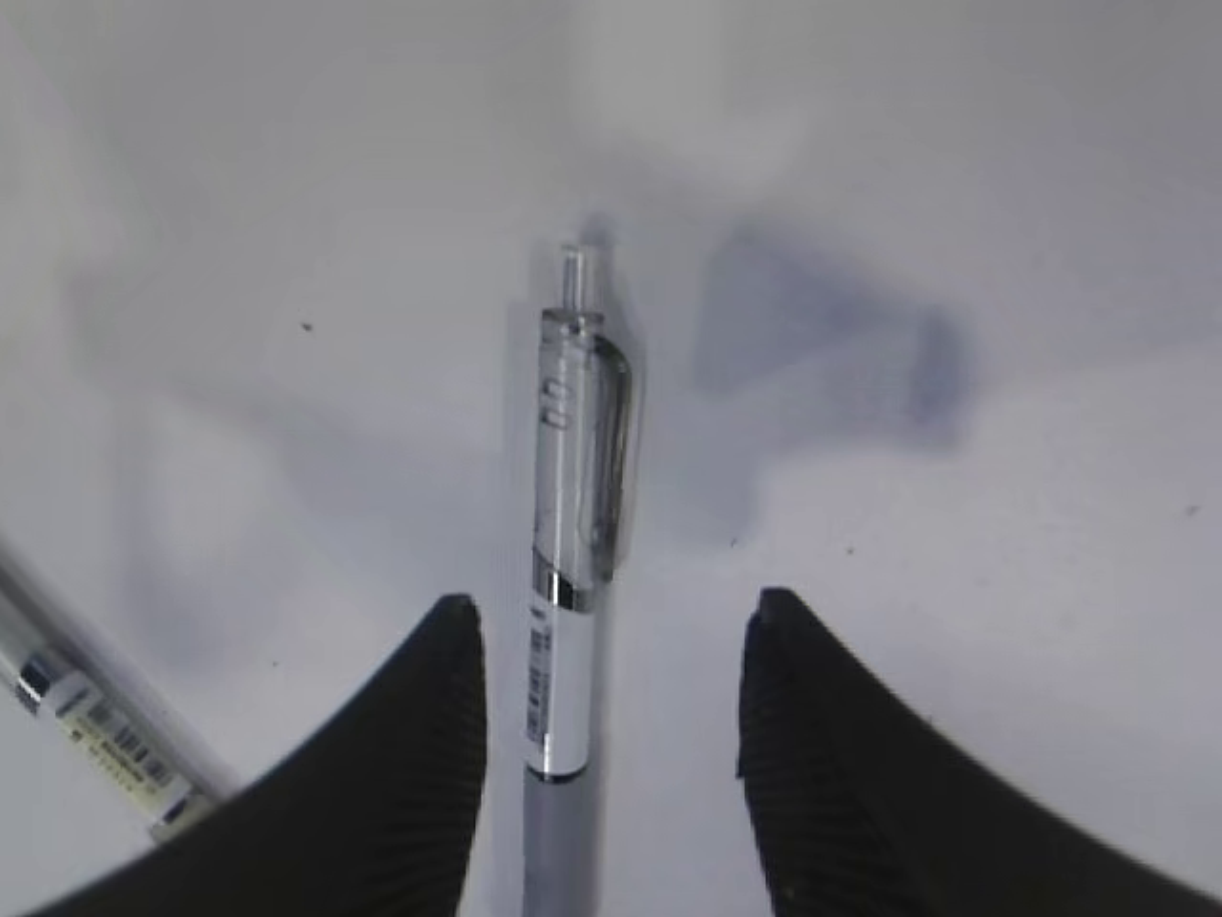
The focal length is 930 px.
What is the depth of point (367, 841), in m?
0.068
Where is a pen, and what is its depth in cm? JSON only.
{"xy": [583, 367], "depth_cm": 15.8}
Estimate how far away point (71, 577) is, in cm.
19.1
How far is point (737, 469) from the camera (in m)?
0.165
